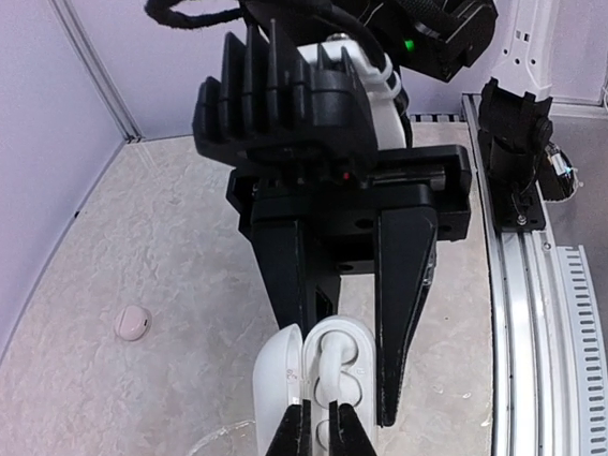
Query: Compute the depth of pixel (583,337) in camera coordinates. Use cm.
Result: 31.4 cm
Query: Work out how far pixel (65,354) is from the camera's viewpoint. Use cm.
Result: 45.2 cm
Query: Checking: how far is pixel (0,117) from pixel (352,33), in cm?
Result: 70.0 cm
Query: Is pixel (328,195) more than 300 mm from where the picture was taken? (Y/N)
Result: N
